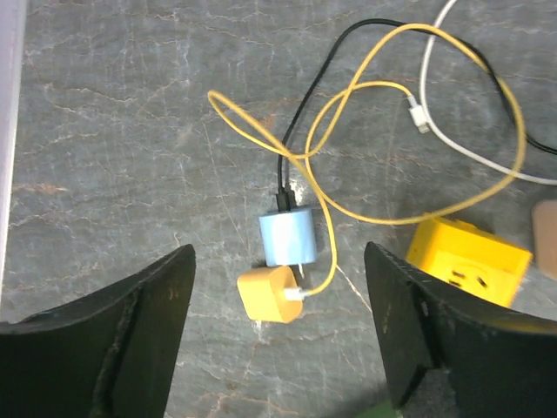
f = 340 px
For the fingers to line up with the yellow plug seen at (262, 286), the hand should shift 1.5 centimeters to the left.
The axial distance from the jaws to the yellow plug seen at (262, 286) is 4.4 centimeters.
